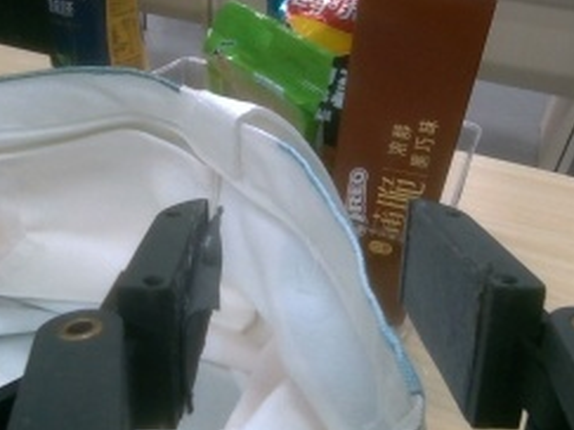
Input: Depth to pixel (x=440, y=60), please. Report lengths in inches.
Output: About 8.4 in
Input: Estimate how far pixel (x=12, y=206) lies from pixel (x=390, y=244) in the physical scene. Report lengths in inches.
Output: About 8.9 in
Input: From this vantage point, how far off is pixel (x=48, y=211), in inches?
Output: About 12.0 in
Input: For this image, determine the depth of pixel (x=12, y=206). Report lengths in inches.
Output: About 12.0 in
